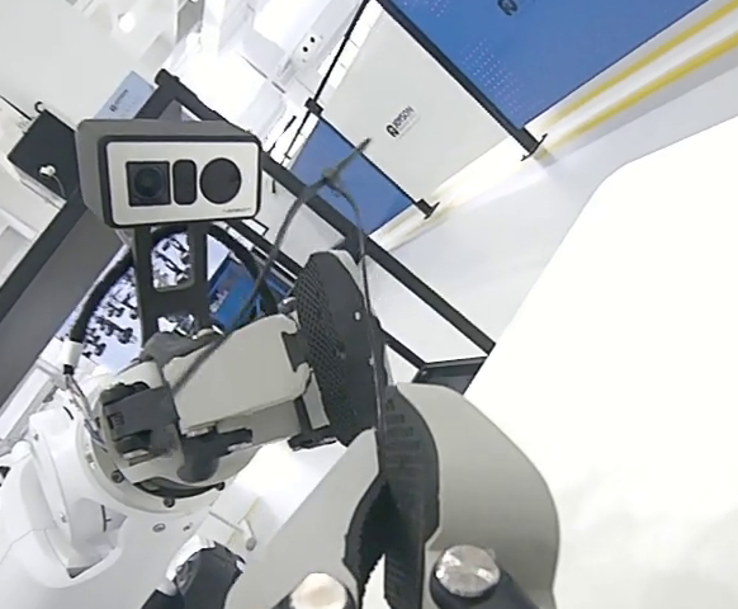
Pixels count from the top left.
Q1. At what distance from the camera does the spot at pixel (462,471) appear, in mm?
A1. 91 millimetres

Q2. What's the depth to the spot at pixel (510,26), in mm?
A2. 2320 millimetres

Q3. How far does the spot at pixel (462,471) sit from the spot at pixel (66,464), in mm?
A3. 270 millimetres

Q4. Which one is more distant from the lens: the spot at pixel (601,199) or the spot at pixel (252,586)?
A4. the spot at pixel (601,199)

